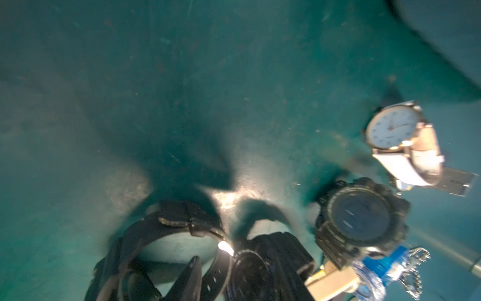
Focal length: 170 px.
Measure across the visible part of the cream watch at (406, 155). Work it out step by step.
Real size ≈ 6.3 cm
Edge pixels: (390, 105), (417, 185)
Size in pixels = √((417 - 390)² + (185 - 105)²) = 84 px
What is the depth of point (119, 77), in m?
0.08
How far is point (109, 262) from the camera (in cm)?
8.7
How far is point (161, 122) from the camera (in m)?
0.09
